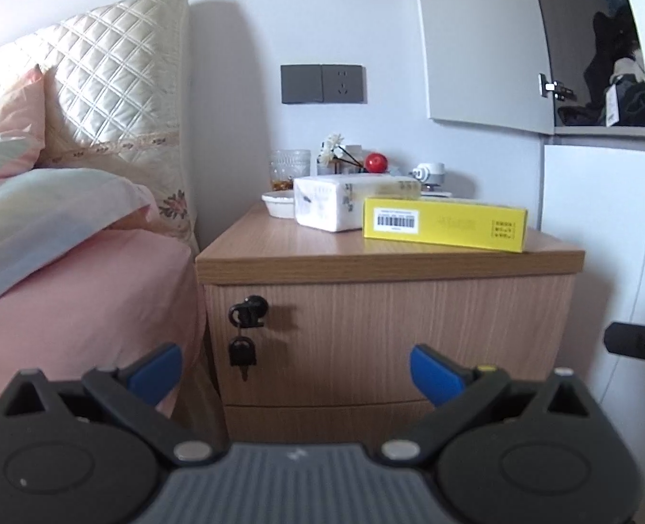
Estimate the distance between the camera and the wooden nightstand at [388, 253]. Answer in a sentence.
In camera coordinates, the wooden nightstand at [388, 253] has a depth of 30.2cm.
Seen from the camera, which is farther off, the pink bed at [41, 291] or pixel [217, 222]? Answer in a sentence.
Measured from the camera, the farther of the pink bed at [41, 291] and pixel [217, 222] is pixel [217, 222].
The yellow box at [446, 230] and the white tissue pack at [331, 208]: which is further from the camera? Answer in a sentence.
Out of the yellow box at [446, 230] and the white tissue pack at [331, 208], the one further from the camera is the white tissue pack.
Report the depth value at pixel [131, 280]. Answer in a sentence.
The camera sees pixel [131, 280] at a depth of 37.3cm.
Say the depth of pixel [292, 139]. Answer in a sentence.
From where the picture was taken, pixel [292, 139] is about 70.1cm away.
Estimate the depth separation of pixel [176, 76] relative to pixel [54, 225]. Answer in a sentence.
The depth of pixel [176, 76] minus the depth of pixel [54, 225] comes out to 25.8cm.
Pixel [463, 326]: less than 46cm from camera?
yes
